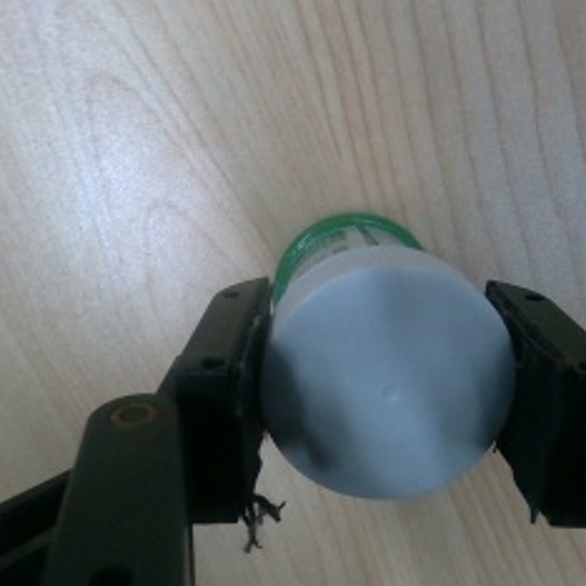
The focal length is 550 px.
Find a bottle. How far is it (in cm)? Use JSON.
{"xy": [386, 371], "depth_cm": 7.2}
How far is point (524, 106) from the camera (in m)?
0.13
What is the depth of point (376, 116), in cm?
12.5
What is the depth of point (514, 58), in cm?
12.3
